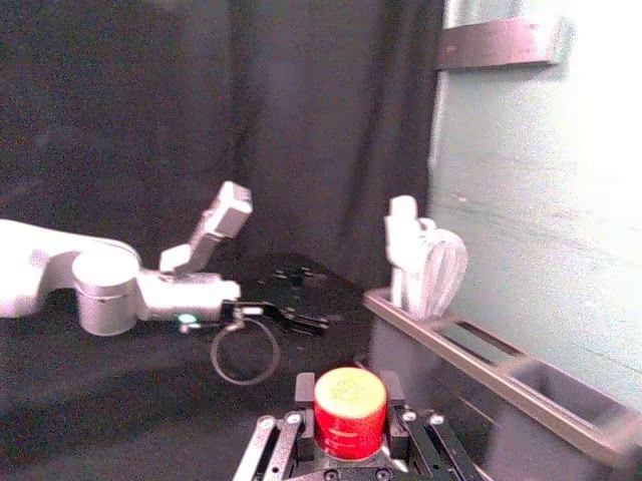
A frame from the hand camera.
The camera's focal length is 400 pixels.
What is the depth value of the bottle seen at [351, 410] in meters? Reply in plain English.
=> I'd estimate 0.15 metres.
What's the range from the camera to point [43, 133] in meters? Reply in plain English.
=> 0.69 metres or so.
Which is the far one, point [229, 255] or point [108, 172]? Reply in plain English.
=> Point [229, 255] is the more distant one.
For this image, determine the depth of point [438, 297]. Answer in meters. Reply in plain English.
=> Approximately 0.38 metres.
Depth reading at point [338, 173] in meters? Reply in plain English.
=> Point [338, 173] sits about 0.97 metres away.
Tell me how far into the scene point [336, 49] sits, measured from the camera. Answer in meters. Reply in plain English.
=> Estimated at 0.86 metres.
Let me know the depth of point [380, 152]. Answer in meters. Reply in plain English.
=> 0.98 metres from the camera.
